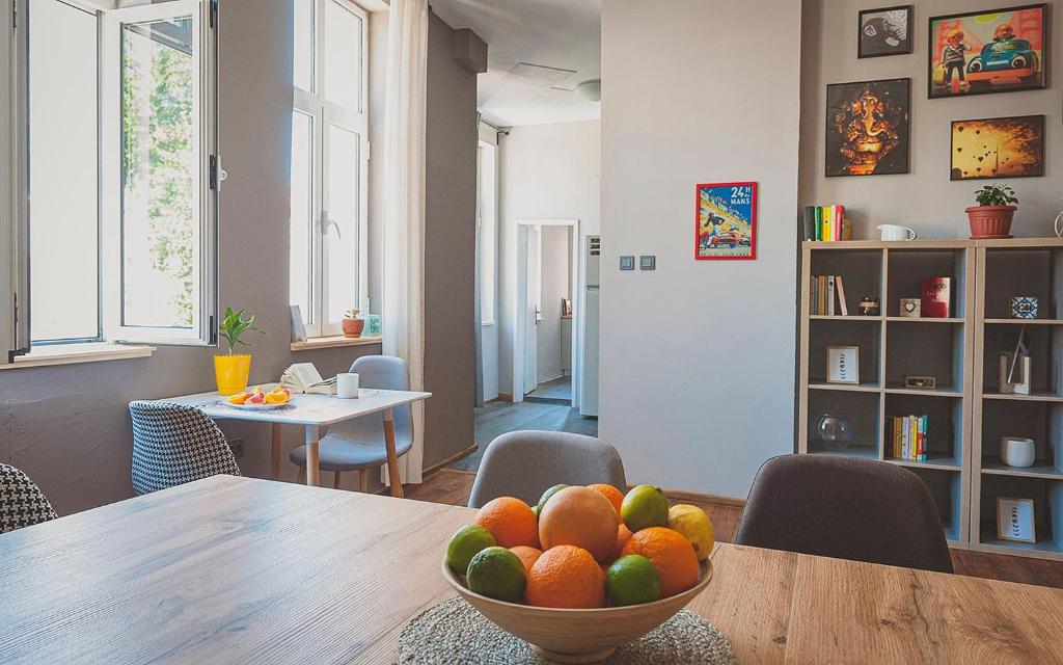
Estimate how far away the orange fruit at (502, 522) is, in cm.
82.6
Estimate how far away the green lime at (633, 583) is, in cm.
71.5
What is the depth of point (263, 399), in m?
2.731
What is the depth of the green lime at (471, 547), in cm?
77.9
